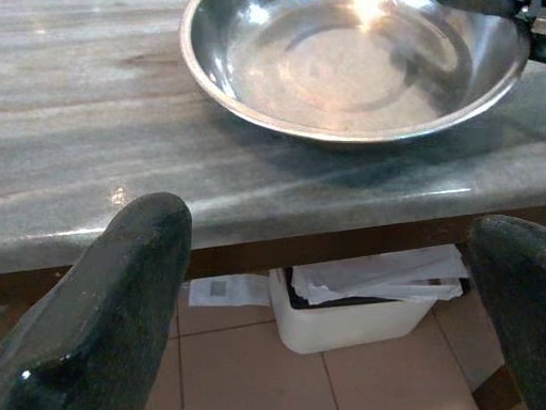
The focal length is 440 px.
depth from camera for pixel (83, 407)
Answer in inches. 2.3 in from the camera.
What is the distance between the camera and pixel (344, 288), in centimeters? It's about 68.6 cm away.
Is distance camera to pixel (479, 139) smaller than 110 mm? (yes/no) no
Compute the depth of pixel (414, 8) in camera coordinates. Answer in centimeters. That's 24.6 cm.
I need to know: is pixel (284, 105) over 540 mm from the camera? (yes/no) no
